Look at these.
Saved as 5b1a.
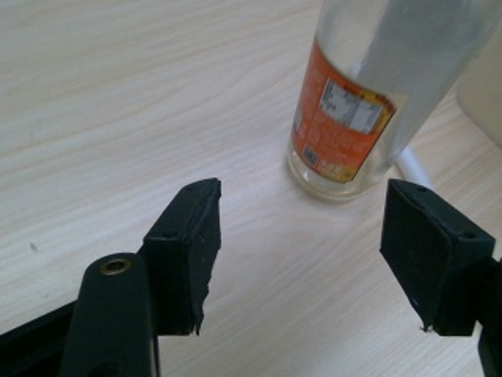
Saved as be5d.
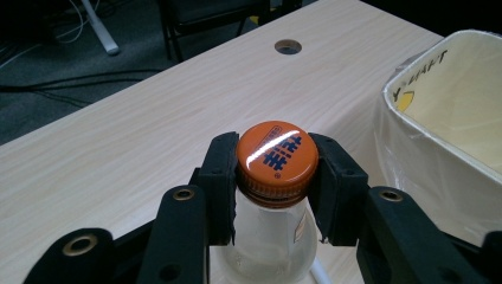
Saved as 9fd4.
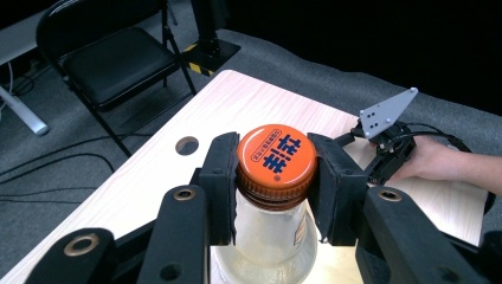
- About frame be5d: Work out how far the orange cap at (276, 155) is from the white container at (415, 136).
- 12.9 cm.
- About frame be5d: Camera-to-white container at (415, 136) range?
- 17.0 cm.
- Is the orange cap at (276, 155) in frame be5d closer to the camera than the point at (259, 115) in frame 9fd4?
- Yep.
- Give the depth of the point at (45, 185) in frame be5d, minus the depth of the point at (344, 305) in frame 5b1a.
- 12.7 cm.
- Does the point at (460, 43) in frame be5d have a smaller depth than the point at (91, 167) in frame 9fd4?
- Yep.
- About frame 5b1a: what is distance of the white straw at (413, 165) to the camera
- 22.3 cm.
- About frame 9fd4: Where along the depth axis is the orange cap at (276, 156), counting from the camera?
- 8.8 cm.
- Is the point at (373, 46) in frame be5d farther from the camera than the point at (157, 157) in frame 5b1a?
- Yep.
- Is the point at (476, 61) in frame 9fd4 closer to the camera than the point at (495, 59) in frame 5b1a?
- Nope.
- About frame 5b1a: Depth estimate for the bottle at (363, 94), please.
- 13.1 cm.
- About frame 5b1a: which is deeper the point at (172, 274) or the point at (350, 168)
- The point at (350, 168).
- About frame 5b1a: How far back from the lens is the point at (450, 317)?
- 7.2 cm.
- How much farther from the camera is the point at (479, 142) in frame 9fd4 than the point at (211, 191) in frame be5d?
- 115.3 cm.
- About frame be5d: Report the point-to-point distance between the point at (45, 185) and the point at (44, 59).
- 167.0 cm.
